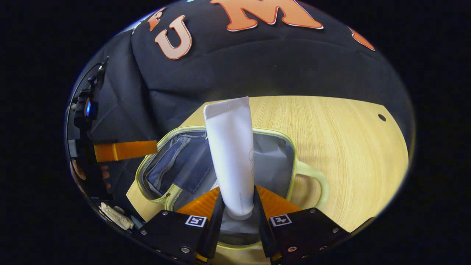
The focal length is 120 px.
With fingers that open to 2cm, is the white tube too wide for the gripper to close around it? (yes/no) Yes.
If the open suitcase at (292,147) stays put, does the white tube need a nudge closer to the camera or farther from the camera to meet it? Farther.
